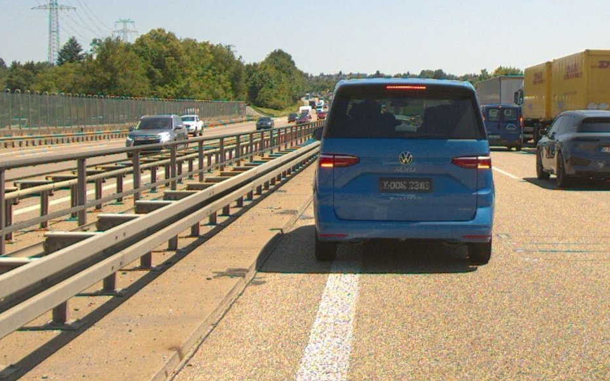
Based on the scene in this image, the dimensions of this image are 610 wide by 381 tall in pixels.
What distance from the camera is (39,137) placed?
7182 cm

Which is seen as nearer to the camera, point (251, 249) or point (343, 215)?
point (343, 215)

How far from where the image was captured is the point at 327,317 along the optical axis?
816cm

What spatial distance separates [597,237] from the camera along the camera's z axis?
13.5m

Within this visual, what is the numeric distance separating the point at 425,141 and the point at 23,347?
15.8ft

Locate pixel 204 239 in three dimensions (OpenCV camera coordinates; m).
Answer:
(-1.15, 0.54, 12.40)

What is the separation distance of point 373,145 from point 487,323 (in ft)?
9.61

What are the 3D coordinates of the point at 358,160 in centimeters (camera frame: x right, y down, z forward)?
(53, -28, 1032)

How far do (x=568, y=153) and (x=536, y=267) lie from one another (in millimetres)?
12488

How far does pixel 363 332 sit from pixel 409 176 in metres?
3.04

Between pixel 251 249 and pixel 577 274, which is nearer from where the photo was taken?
pixel 577 274

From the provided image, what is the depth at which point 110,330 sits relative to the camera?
733cm

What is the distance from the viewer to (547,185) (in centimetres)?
2366

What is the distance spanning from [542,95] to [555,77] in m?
3.51

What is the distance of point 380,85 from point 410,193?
1.06 m

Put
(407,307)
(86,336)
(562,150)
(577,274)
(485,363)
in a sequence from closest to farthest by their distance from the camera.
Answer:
(485,363) < (86,336) < (407,307) < (577,274) < (562,150)

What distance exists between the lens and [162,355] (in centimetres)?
659

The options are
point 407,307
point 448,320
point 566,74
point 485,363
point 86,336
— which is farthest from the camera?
point 566,74

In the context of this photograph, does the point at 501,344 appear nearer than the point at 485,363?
No

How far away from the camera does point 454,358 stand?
6824mm

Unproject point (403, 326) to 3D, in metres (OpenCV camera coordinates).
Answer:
(0.74, 0.96, 7.85)

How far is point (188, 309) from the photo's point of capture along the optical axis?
8041 mm

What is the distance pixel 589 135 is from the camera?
72.9 ft
